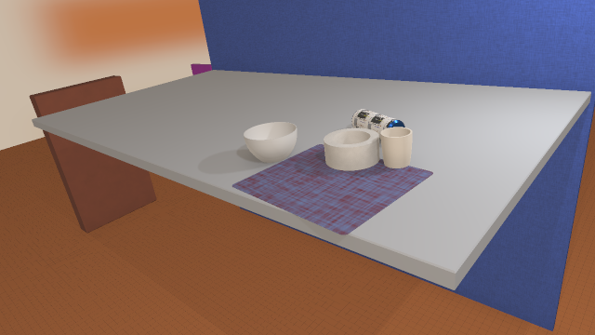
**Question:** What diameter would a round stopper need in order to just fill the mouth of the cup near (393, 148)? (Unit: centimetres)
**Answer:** roughly 5.1 cm

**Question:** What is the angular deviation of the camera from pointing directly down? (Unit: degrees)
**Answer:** roughly 66 degrees

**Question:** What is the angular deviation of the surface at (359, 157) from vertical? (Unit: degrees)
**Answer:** roughly 0 degrees

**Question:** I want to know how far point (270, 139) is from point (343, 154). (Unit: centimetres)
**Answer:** roughly 21.9 cm

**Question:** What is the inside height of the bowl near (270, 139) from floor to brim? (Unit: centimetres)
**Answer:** roughly 5.4 cm

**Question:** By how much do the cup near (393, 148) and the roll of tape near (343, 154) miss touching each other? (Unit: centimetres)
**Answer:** roughly 0.8 cm

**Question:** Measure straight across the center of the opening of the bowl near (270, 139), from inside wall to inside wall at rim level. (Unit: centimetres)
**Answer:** roughly 11.2 cm

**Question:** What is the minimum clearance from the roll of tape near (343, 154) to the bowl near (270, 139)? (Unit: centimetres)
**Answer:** roughly 6.3 cm

